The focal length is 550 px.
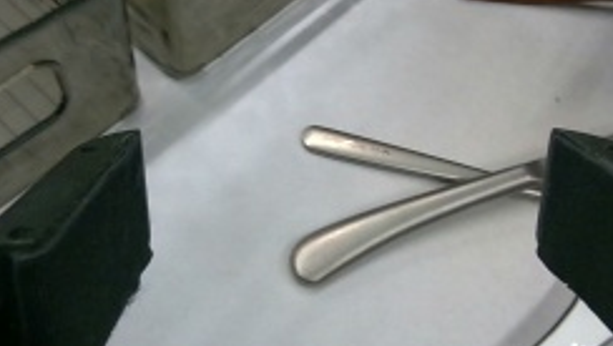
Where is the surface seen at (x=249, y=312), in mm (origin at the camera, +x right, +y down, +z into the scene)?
(-21, 50, 203)

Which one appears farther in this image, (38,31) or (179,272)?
(179,272)

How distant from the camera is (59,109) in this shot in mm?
191

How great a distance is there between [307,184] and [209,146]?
44 millimetres

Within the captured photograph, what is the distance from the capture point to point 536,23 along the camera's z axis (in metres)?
0.296

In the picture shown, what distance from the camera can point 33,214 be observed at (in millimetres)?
72

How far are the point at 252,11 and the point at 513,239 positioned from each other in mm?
152

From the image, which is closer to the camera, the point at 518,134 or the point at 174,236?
the point at 174,236

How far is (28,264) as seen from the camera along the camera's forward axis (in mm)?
64

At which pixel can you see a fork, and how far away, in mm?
[385,156], 239 mm

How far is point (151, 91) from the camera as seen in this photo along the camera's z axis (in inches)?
9.41

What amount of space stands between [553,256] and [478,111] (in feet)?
0.576

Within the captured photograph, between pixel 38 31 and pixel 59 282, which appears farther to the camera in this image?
pixel 38 31

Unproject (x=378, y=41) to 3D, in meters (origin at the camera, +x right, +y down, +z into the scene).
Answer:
(0.036, -0.067, 0.273)

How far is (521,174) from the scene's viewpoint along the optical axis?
0.762 feet

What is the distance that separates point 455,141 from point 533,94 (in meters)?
0.056

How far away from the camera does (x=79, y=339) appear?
0.247ft

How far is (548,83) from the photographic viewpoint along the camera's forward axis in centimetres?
27.6
